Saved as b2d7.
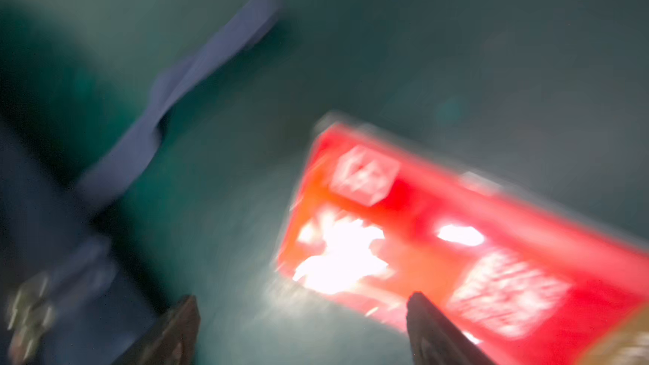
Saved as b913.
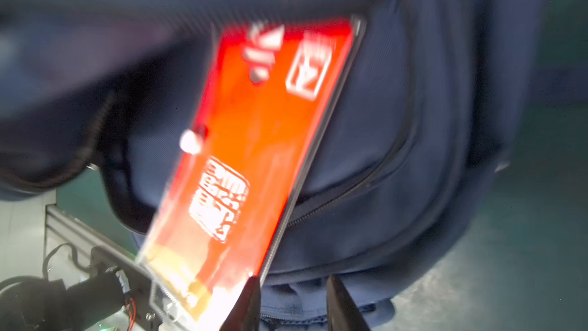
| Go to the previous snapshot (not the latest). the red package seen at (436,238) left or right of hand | right |
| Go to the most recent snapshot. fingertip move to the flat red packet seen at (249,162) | left: 1 in, then up: 1 in, then forward: 2 in |
